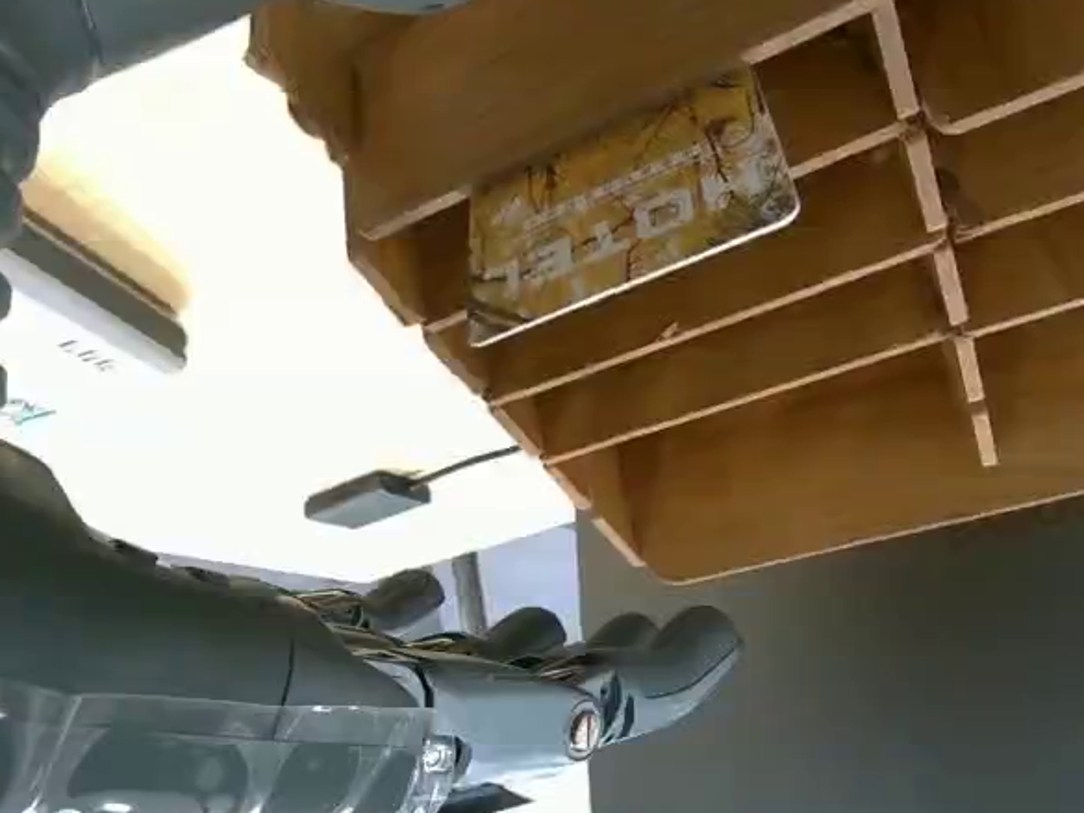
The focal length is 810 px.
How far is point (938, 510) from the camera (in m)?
0.208
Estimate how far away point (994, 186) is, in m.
0.153
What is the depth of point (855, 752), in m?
0.277
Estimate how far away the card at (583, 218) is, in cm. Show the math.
Real size: about 5.4 cm
Edges: (469, 265), (778, 140)
Apparent size = sqrt((778 - 469)^2 + (265 - 140)^2) = 333 px
Distance = focal length * real size / apparent size = 810 * 5.4 / 333 = 13.1 cm
